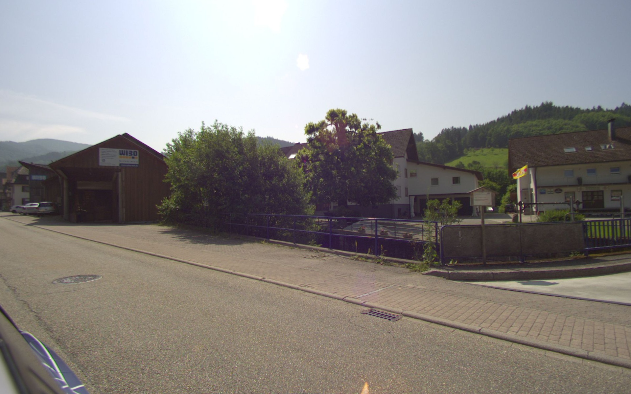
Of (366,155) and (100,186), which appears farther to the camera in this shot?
(100,186)

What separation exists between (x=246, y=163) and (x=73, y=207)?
119 ft

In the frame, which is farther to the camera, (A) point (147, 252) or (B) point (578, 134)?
(B) point (578, 134)

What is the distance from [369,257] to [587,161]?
35.9m

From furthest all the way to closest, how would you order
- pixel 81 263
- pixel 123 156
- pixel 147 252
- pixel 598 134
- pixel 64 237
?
pixel 598 134 > pixel 123 156 > pixel 64 237 > pixel 147 252 > pixel 81 263

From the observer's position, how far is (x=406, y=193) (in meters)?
49.0

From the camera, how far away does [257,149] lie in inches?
707

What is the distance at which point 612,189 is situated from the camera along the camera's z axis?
39883mm

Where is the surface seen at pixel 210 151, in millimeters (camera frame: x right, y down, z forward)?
(-4872, -2111, 15911)

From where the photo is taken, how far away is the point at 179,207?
2453 centimetres

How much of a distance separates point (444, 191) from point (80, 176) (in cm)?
4505

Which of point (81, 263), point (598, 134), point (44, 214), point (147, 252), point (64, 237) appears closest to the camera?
point (81, 263)

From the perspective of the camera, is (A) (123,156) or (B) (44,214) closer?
(A) (123,156)

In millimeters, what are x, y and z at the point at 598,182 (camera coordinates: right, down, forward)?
(35503, -1593, 40396)

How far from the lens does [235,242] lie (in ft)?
46.3

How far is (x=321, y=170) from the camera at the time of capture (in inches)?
1223

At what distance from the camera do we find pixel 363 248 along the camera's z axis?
74.8ft

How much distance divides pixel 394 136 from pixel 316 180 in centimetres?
1983

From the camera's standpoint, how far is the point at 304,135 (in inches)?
1402

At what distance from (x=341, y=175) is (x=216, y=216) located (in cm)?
1543

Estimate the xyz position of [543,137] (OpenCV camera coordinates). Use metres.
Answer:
(34.01, -8.33, 47.92)

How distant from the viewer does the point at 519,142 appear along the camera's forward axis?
159 feet

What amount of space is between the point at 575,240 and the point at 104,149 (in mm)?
32490
